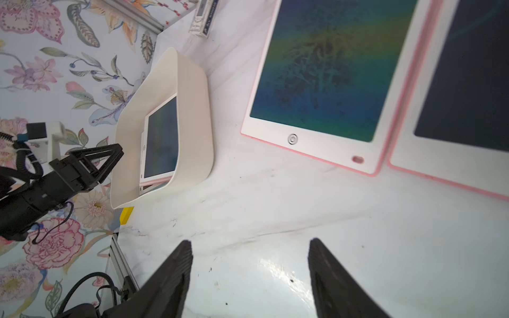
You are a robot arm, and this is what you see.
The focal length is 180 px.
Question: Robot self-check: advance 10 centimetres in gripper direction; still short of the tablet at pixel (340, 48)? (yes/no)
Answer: Yes

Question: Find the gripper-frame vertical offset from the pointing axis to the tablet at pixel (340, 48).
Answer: Up by 9.7 centimetres

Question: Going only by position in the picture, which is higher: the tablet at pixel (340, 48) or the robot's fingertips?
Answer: The tablet at pixel (340, 48)

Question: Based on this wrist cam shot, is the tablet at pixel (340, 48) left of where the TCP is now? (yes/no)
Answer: No

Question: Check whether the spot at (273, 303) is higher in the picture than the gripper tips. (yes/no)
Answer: No

